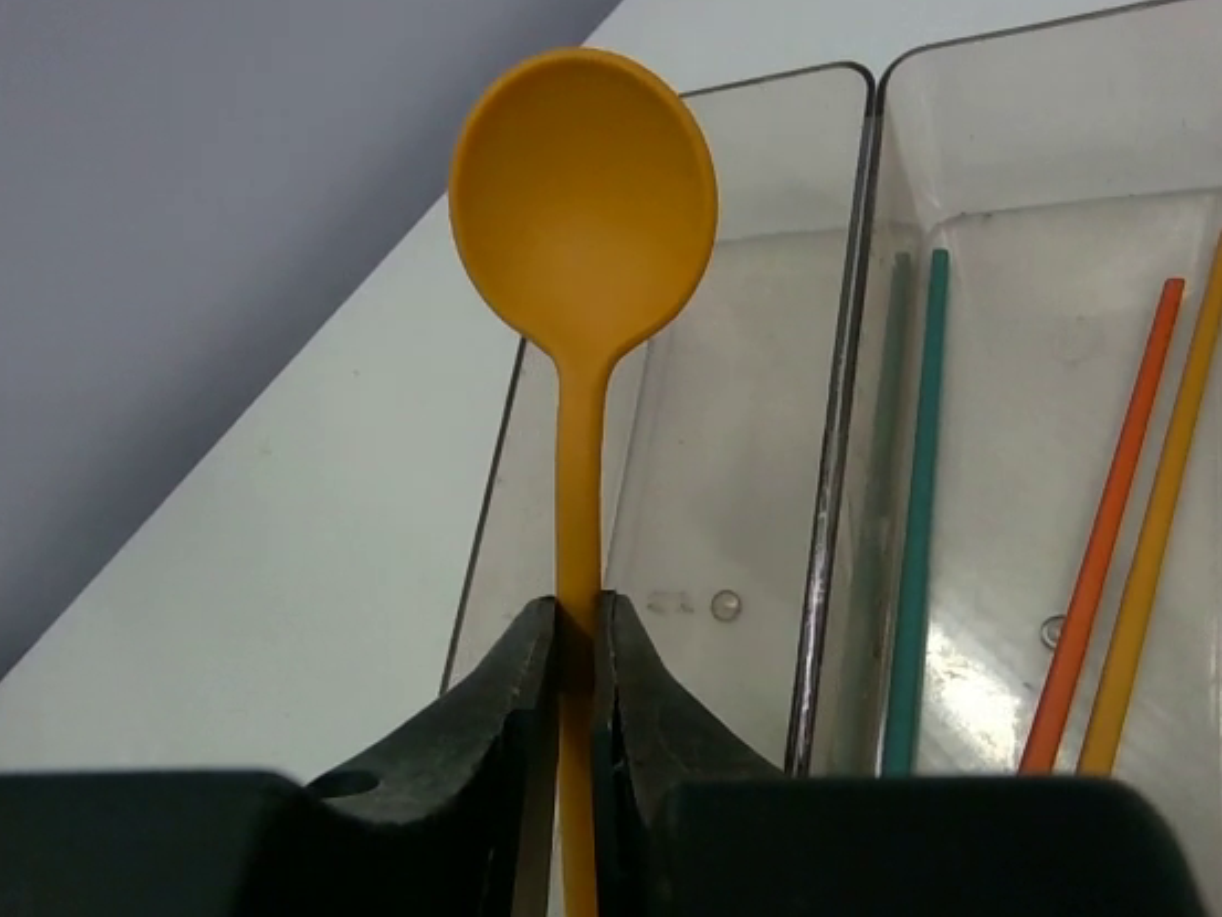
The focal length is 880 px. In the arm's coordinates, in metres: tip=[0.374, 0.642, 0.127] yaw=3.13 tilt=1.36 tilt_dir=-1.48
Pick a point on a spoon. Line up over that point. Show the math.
Spoon: at (582, 199)
Going straight down, the gripper lands at: (733, 715)
Error right in the image: about 0.019 m (measured parallel to the ground, though from here the point appears left of the landing spot)
Error up in the image: about 0.051 m
Image right, in the arm's axes = (cos(yaw), sin(yaw)) = (cos(3.13), sin(3.13)) = (-1.000, 0.012)
Image up, in the arm's axes = (-sin(yaw), cos(yaw)) = (-0.012, -1.000)
Move = error right * image right + error up * image up = 0.019 * (-1.000, 0.012) + 0.051 * (-0.012, -1.000) = (-0.020, -0.051) m
Goal = tip + move = (0.374, 0.642) + (-0.020, -0.051) = (0.354, 0.591) m
Length of the move = sqrt((-0.020)^2 + (-0.051)^2) = 0.055 m
Lined up to begin with (within 0.02 m)? 0.055 >= 0.02, so no
